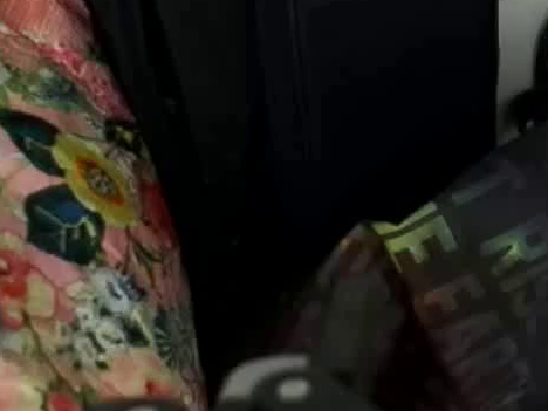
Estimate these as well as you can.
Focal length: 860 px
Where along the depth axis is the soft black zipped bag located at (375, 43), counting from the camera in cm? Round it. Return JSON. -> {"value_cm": 36}
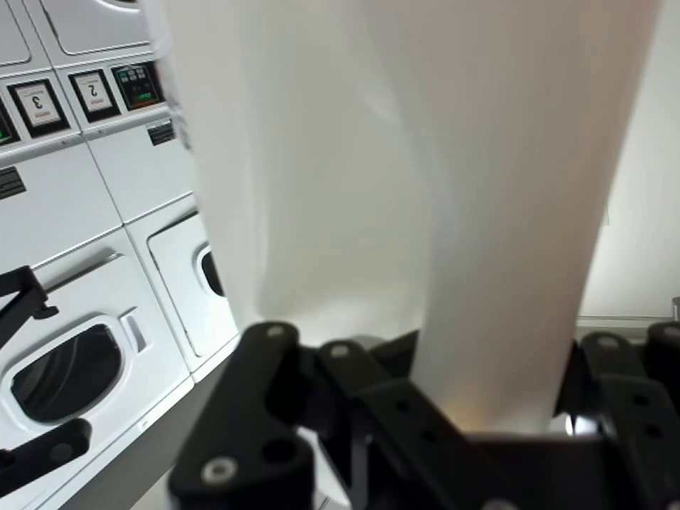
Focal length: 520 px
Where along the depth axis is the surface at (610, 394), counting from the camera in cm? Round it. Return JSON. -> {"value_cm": 9}
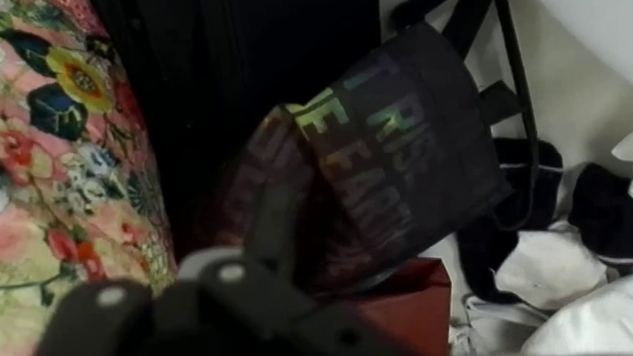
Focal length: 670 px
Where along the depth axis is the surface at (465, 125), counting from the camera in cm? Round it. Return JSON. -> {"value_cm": 40}
